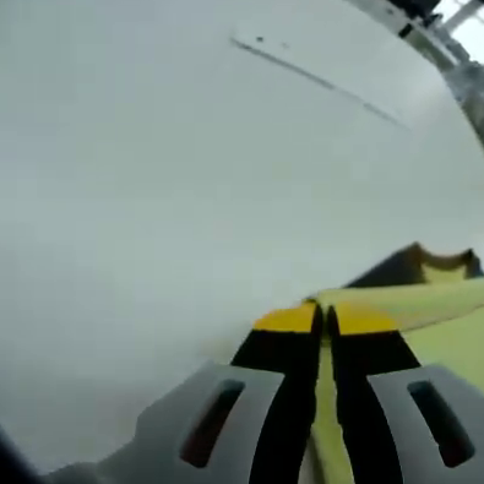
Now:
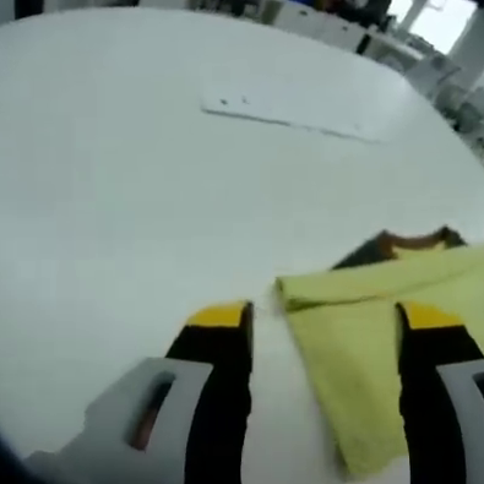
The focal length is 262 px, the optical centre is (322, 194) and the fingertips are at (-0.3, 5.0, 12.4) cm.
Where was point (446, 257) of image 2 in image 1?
[467, 286]
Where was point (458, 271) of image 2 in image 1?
[475, 304]
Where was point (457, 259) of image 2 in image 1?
[476, 290]
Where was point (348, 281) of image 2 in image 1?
[379, 298]
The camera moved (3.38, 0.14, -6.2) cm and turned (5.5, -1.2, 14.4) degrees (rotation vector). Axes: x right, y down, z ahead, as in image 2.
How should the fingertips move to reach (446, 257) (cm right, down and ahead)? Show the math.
Match in image 1: (467, 286)
Lens distortion: too large to triangulate
Estimated depth ≈ 30.0 cm
Right of the camera ≈ 15.9 cm
Down from the camera ≈ 8.1 cm
Offset = (right, down, depth) − fingertips = (15.9, 8.1, 30.0) − (-0.3, 5.0, 12.4) = (16.2, 3.1, 17.6) cm
Is that point where the fingertips would close? no
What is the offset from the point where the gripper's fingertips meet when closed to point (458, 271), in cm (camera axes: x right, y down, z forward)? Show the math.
Match in image 1: (475, 304)
Lens distortion: too large to triangulate
Estimated depth ≈ 29.4 cm
Right of the camera ≈ 17.6 cm
Down from the camera ≈ 9.9 cm
Offset = (right, down, depth) − fingertips = (17.6, 9.9, 29.4) − (-0.3, 5.0, 12.4) = (17.9, 4.9, 17.0) cm
Is that point where the fingertips would close? no
